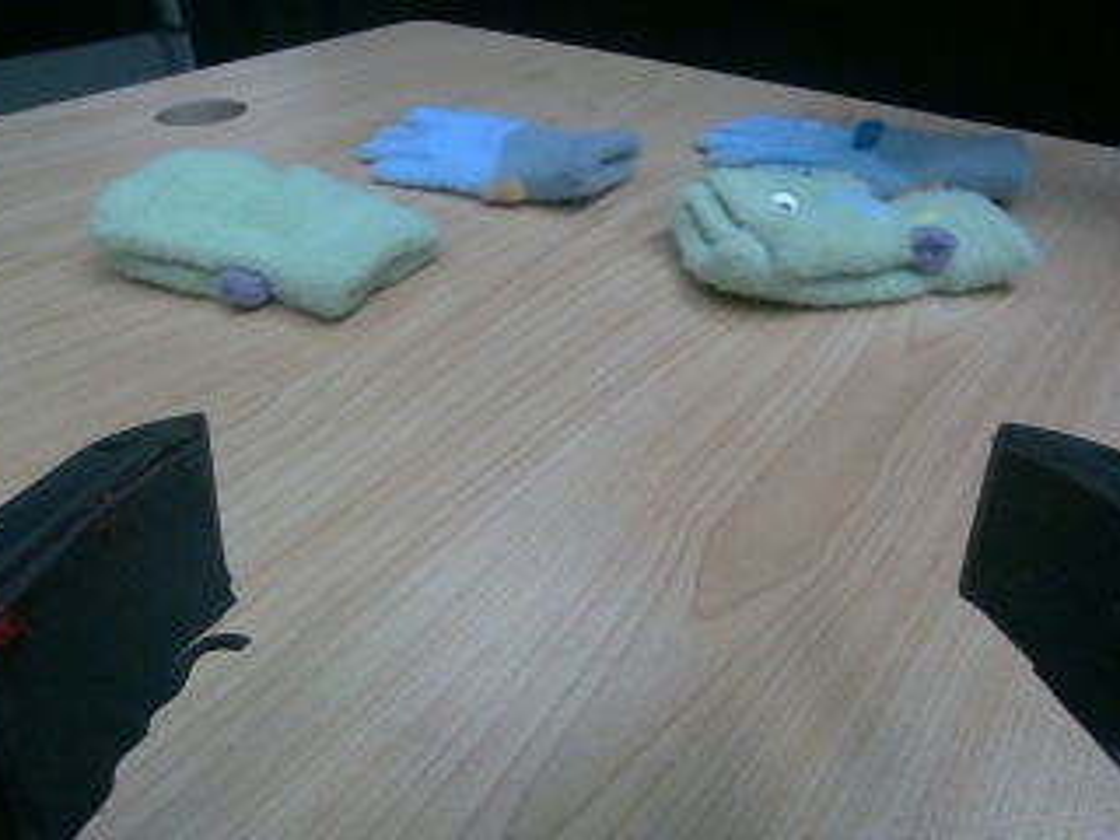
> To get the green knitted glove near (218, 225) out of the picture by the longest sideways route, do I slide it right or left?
Right
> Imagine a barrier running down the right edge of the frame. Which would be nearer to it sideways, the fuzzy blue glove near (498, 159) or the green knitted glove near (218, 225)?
The fuzzy blue glove
